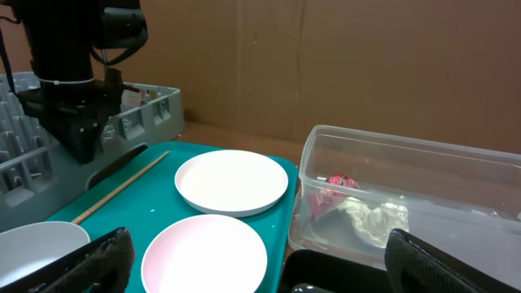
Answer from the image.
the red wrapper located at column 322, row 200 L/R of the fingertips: right
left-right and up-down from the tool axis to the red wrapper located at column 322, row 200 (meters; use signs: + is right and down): (0.073, 0.113)
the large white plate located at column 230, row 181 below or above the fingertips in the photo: above
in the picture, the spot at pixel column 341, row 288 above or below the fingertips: below
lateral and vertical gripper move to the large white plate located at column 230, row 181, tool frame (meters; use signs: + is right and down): (-0.049, 0.173)
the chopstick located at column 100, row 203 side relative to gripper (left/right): left
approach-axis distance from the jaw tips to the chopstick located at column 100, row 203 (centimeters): 24.1
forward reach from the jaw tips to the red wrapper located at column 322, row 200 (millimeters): 179
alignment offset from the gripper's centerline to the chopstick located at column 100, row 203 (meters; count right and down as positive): (-0.233, 0.166)
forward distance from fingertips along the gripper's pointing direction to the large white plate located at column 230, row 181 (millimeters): 314
